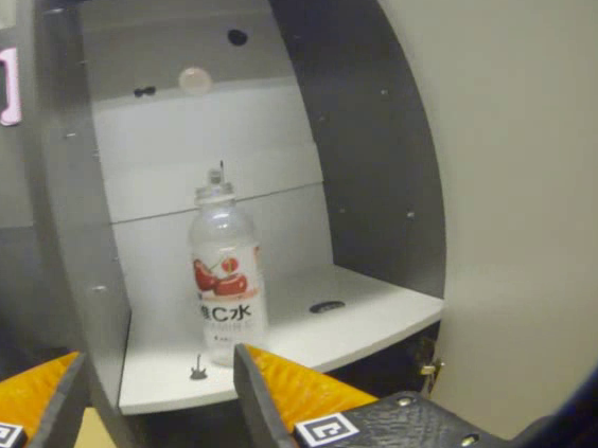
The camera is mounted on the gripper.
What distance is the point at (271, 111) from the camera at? 21.2 inches
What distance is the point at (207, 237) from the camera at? 11.6 inches
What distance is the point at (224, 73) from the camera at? 19.6 inches
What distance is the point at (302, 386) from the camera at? 4.9 inches
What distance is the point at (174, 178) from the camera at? 19.0 inches
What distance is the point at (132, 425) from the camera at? 10.4 inches
